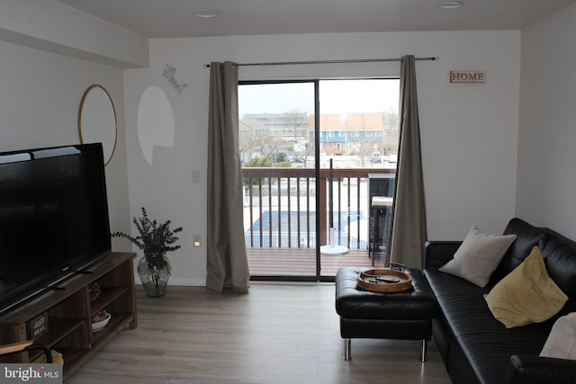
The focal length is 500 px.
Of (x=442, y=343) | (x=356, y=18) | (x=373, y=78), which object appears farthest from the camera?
(x=373, y=78)

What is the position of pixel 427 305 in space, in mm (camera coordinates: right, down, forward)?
(930, 753, 3316)

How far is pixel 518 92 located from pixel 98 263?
3949 mm

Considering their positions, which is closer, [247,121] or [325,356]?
[325,356]

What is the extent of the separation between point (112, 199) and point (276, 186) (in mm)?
1629

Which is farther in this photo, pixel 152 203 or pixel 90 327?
pixel 152 203

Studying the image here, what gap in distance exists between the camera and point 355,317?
3.37 meters

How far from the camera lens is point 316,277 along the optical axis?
5164mm

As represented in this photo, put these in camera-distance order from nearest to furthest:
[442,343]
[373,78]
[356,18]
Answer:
[442,343], [356,18], [373,78]

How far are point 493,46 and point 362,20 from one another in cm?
136

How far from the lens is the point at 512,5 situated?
11.9ft

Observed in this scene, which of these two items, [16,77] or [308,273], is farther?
[308,273]

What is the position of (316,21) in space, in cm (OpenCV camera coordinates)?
(24, -142, 415)

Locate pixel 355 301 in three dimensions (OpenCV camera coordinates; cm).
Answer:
(45, 74, 335)

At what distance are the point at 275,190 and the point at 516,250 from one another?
8.04 feet

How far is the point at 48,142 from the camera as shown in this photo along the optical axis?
3.71 m

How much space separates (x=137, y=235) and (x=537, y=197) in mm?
3836

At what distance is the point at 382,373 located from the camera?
10.7 ft

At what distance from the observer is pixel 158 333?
3973 millimetres

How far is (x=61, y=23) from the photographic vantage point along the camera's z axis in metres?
3.43

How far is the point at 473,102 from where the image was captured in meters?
4.69

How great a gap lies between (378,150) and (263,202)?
1318mm

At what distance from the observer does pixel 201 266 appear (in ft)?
17.0
